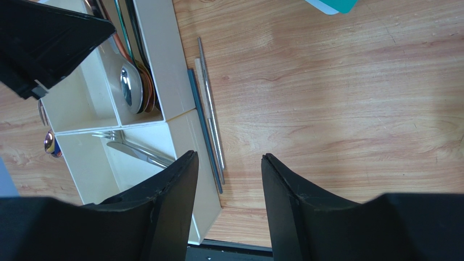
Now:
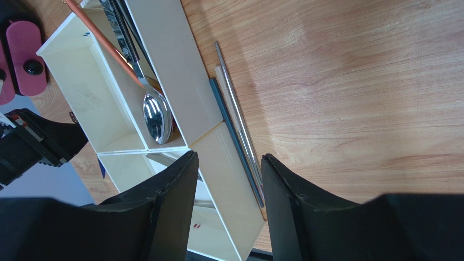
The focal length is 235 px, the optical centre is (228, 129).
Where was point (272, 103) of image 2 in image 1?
[241, 94]
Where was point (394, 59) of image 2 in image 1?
[333, 65]
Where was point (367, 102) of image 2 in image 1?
[314, 97]
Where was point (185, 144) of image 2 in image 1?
[161, 120]
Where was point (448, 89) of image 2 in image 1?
[366, 90]
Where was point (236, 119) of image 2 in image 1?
[207, 107]
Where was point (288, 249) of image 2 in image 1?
on the gripper
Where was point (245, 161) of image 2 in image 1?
[210, 147]
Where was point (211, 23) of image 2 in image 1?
[197, 21]
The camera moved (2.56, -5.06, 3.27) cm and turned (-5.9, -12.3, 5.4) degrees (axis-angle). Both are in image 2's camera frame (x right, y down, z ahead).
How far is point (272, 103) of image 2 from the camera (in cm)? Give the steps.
Match in image 1: (241, 94)
Lens distortion: small
Corrected for the turn = (241, 94) rotated by (5.9, 12.3, -5.4) degrees = (289, 63)
Parallax in y = 63 - 103 = -40 px
Pixels from centre = 63 - 129 = -66 px
Depth = (focal length · move down - pixels from centre · move ahead) / parallax = (235 · (-5.06) - (-66) · 3.27) / (-40) = (-1189.1 - (-215.82)) / (-40) = -973.28 / (-40) = 24.3 cm
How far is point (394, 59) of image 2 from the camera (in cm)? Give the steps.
Match in image 1: (333, 65)
Lens distortion: small
Corrected for the turn = (333, 65) rotated by (5.9, 12.3, -5.4) degrees = (398, 13)
Parallax in y = 13 - 59 = -46 px
Pixels from centre = 13 - 129 = -116 px
Depth = (focal length · move down - pixels from centre · move ahead) / parallax = (235 · (-5.06) - (-116) · 3.27) / (-46) = (-1189.1 - (-379.32)) / (-46) = -809.78 / (-46) = 17.6 cm
